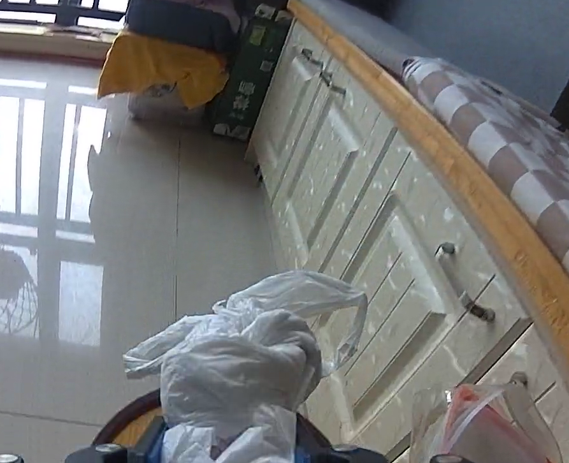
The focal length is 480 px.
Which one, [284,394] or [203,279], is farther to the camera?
[203,279]

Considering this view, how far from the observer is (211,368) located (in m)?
0.134

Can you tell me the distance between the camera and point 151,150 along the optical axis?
1296 millimetres

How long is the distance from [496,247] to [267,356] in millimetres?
337

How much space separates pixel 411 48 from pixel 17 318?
81.3 centimetres

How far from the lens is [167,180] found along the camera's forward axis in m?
1.195

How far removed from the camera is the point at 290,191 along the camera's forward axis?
100.4 cm

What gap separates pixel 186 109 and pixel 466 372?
117.8cm

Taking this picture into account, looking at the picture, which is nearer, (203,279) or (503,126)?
(503,126)

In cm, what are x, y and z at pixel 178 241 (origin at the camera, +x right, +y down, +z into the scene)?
(-22.7, 1.9, 101.1)

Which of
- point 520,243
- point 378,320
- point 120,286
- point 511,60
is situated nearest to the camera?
point 520,243

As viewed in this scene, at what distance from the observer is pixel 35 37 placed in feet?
5.319

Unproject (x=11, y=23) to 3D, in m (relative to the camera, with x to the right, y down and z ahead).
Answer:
(-1.091, -0.933, 1.629)

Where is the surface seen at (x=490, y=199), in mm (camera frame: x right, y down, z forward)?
(182, -34, 395)

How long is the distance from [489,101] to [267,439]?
471 mm

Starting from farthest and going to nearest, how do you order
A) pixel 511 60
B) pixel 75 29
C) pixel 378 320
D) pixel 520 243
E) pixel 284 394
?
1. pixel 75 29
2. pixel 511 60
3. pixel 378 320
4. pixel 520 243
5. pixel 284 394

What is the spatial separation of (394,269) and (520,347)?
0.232m

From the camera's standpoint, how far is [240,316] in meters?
0.165

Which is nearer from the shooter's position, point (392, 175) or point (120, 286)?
point (392, 175)

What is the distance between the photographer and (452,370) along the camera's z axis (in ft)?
1.421

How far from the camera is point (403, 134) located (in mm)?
607

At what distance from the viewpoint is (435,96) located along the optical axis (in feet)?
1.599

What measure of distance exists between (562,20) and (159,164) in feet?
3.332
